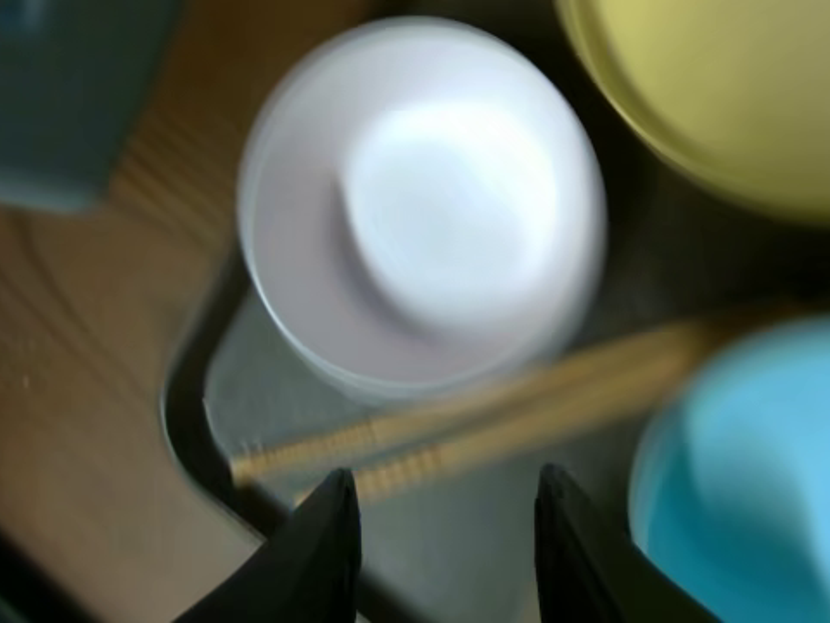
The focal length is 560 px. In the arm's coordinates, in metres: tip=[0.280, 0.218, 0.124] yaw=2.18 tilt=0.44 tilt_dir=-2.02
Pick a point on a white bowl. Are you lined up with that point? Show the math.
White bowl: pixel (424, 210)
Spot straight below the gripper: (512, 382)
Offset right in the picture ≈ -0.034 m
Offset up in the picture ≈ 0.067 m
Picture right, in the arm's axes = (cos(yaw), sin(yaw)) = (cos(2.18), sin(2.18)) = (-0.572, 0.820)
Picture up, in the arm's axes = (-sin(yaw), cos(yaw)) = (-0.820, -0.572)
Move = offset right × picture right + offset up × picture up = -0.034 × (-0.572, 0.820) + 0.067 × (-0.820, -0.572) = (-0.035, -0.066) m
Goal = tip + move = (0.280, 0.218) + (-0.035, -0.066) = (0.245, 0.152) m
Length of the move = √((-0.035)² + (-0.066)²) = 0.075 m
Lined up (within 0.02 m)? 0.075 ≥ 0.02, so no
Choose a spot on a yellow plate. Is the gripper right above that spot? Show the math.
Yellow plate: pixel (811, 101)
Spot straight below the gripper: (512, 382)
Offset right in the picture ≈ 0.101 m
Offset up in the picture ≈ 0.103 m
Picture right, in the arm's axes = (cos(yaw), sin(yaw)) = (cos(2.18), sin(2.18)) = (-0.572, 0.820)
Picture up, in the arm's axes = (-sin(yaw), cos(yaw)) = (-0.820, -0.572)
Move = offset right × picture right + offset up × picture up = 0.101 × (-0.572, 0.820) + 0.103 × (-0.820, -0.572) = (-0.142, 0.024) m
Goal = tip + move = (0.280, 0.218) + (-0.142, 0.024) = (0.138, 0.242) m
Length of the move = √((-0.142)² + 0.024²) = 0.144 m
Lined up (within 0.02 m)? 0.144 ≥ 0.02, so no
